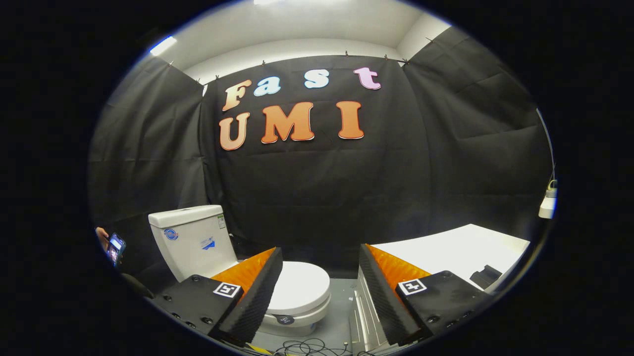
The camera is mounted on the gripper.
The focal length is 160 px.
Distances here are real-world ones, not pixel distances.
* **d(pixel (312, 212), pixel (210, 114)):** 158.6 centimetres
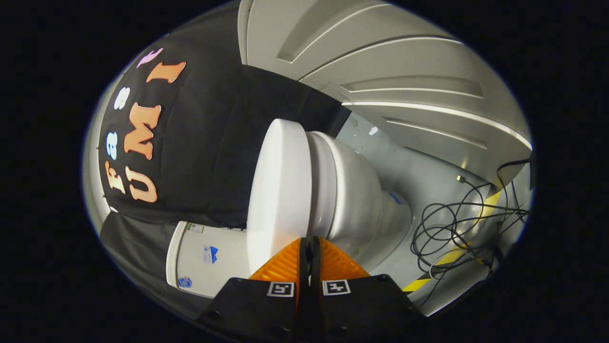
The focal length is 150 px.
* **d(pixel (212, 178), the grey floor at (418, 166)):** 123.6 centimetres
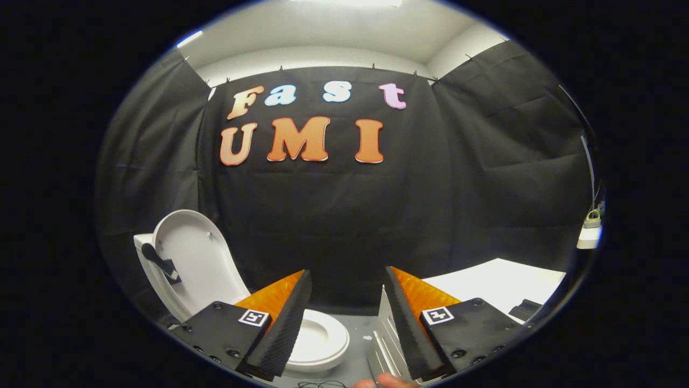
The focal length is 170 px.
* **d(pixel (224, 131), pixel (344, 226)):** 137.4 centimetres
